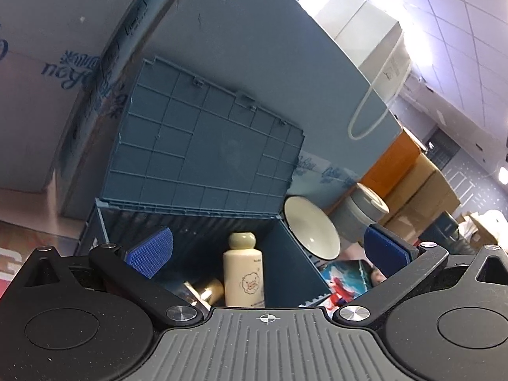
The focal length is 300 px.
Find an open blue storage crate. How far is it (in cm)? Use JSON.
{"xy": [297, 261], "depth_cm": 30.4}
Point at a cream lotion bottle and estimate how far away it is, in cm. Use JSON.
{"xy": [242, 271], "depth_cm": 26.7}
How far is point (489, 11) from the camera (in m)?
1.937
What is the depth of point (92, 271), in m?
0.081
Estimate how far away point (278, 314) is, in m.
0.062
